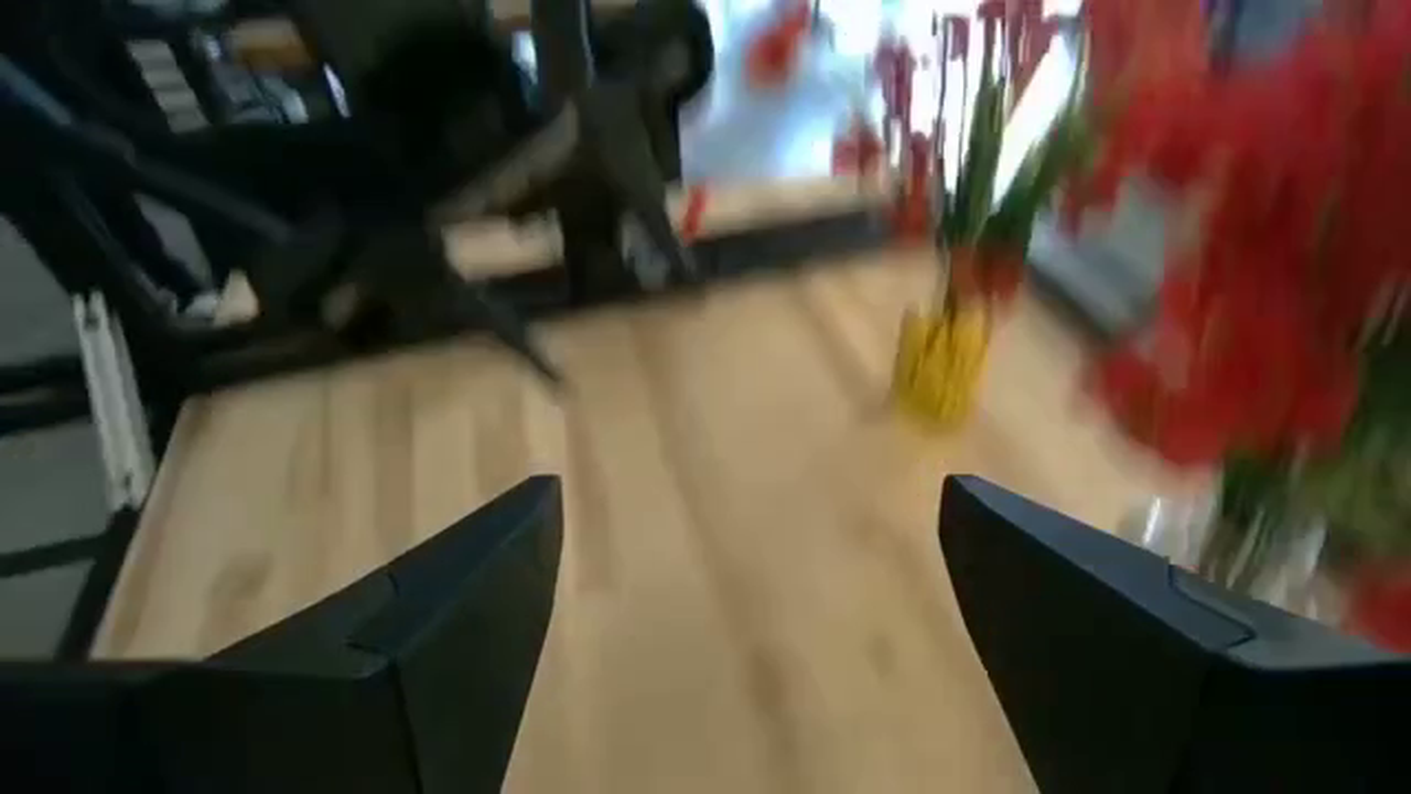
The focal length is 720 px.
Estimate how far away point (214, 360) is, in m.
0.590
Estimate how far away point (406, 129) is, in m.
0.246
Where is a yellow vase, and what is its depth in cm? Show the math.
Pixel: (942, 345)
Opposite edges: (898, 353), (983, 369)
Apparent size = √((983 − 898)² + (369 − 353)²) = 86 px
Physical size ≈ 6.0 cm
Distance = focal length × physical size ÷ apparent size = 720 × 6.0 ÷ 86 = 50.2 cm
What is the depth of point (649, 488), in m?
0.492
